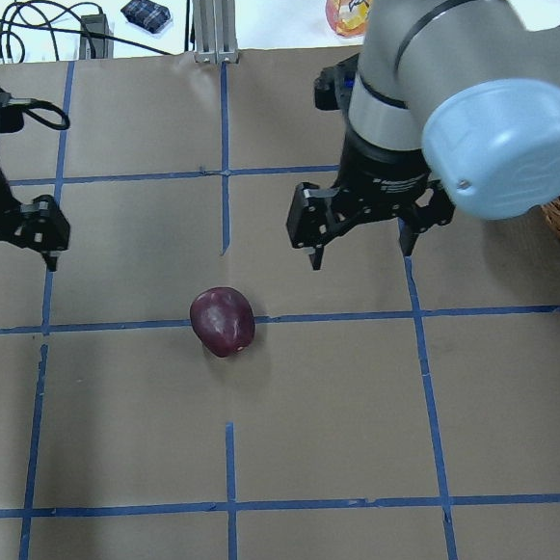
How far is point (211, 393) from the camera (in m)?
0.84
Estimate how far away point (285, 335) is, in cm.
87.0
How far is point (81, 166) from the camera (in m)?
1.00
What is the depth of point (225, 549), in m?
0.77
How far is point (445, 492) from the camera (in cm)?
77.8
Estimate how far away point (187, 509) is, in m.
0.79
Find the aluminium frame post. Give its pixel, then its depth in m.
(213, 7), 0.977 m
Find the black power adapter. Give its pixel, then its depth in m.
(96, 39), 1.172 m
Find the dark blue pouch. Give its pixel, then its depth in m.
(147, 15), 1.209 m
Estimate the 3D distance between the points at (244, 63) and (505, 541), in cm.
77.4
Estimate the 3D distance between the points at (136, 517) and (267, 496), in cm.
15.6
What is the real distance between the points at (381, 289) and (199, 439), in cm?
31.4
